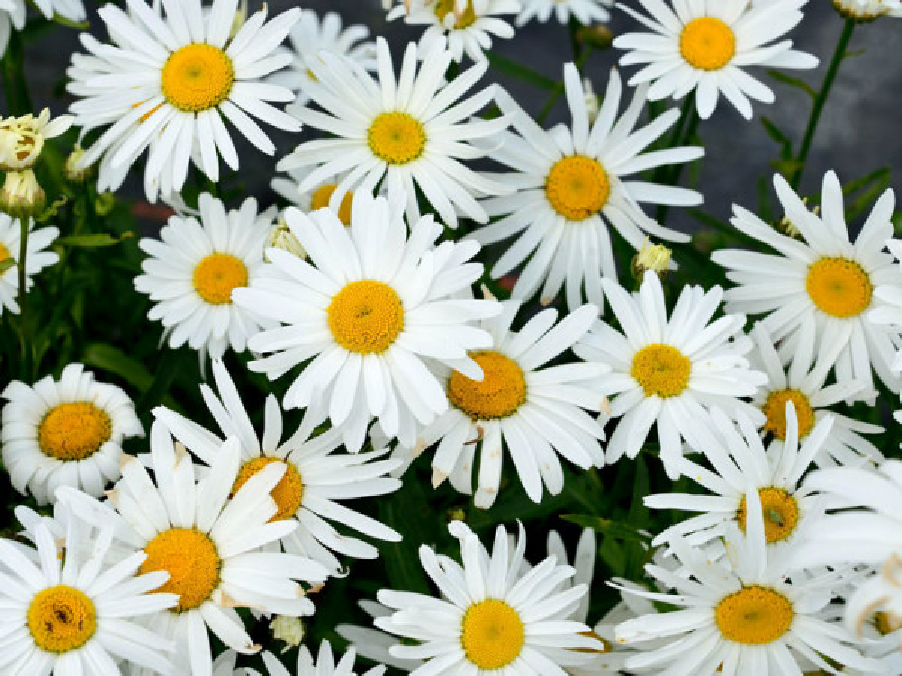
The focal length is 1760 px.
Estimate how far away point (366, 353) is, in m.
0.488
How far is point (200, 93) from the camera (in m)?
0.542
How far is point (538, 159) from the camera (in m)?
0.573
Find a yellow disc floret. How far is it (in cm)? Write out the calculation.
Pixel: (185, 565)
Endpoints: (163, 532), (206, 598)
Size in the image = sqrt((206 - 163)^2 + (598 - 532)^2) = 79 px
Physical size: about 2.1 cm
Distance = focal length * physical size / size in the image = 1760 * 2.1 / 79 = 46.8 cm
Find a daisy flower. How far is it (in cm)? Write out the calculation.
Pixel: (370, 317)
Endpoints: (358, 449), (361, 194)
Size in the image = sqrt((361 - 358)^2 + (449 - 194)^2) = 255 px
Physical size: about 7.1 cm
Distance = focal length * physical size / size in the image = 1760 * 7.1 / 255 = 49.0 cm
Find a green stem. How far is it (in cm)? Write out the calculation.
Pixel: (823, 99)
Endpoints: (793, 187), (850, 18)
Size in the image = sqrt((850 - 793)^2 + (187 - 18)^2) = 178 px
Physical size: about 5.9 cm
Distance = focal length * physical size / size in the image = 1760 * 5.9 / 178 = 58.3 cm
